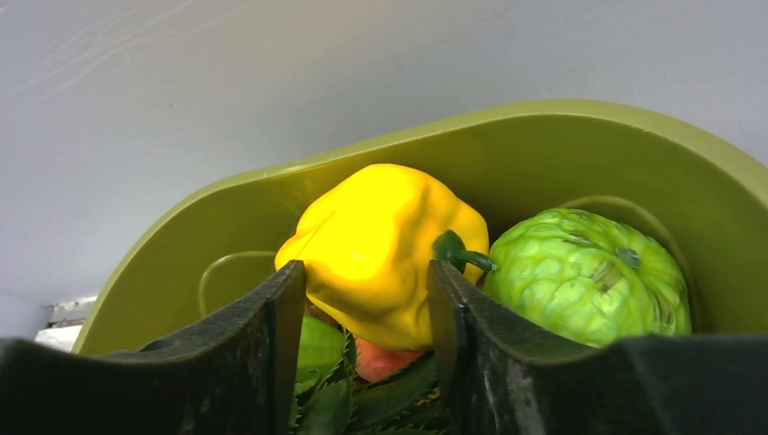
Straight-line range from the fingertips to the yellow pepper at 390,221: 2.3 cm.
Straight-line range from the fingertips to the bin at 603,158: 9.4 cm.
